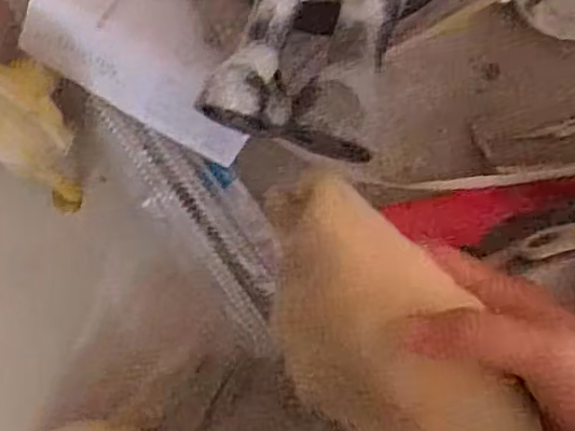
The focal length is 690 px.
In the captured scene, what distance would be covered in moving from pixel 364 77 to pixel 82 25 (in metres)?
0.179

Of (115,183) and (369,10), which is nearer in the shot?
(369,10)

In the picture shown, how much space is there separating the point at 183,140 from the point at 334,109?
14.6 cm

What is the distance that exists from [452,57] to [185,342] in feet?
0.794

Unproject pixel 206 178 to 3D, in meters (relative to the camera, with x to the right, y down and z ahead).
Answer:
(-0.050, -0.023, 0.412)

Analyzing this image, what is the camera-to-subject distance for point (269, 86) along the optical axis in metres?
0.286

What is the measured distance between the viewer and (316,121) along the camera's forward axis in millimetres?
278

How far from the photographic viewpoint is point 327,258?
28.1 cm

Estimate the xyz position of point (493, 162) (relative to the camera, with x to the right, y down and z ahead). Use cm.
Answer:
(12.0, -3.3, 44.0)

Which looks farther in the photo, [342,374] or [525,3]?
[525,3]

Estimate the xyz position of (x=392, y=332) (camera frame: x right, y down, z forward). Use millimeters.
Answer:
(38, 44, 278)

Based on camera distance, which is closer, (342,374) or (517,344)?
(517,344)

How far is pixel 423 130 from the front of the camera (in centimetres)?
44.4

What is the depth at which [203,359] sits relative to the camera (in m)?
0.443

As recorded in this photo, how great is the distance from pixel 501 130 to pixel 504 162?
0.019m

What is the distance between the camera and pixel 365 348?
0.283 m

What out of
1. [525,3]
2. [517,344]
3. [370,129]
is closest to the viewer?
[517,344]

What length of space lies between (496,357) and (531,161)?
0.661 feet

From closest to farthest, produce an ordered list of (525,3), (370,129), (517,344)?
1. (517,344)
2. (525,3)
3. (370,129)

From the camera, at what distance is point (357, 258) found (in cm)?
27.8

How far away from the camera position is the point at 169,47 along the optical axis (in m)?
0.371

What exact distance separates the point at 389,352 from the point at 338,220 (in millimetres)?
54

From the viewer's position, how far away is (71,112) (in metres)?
0.405
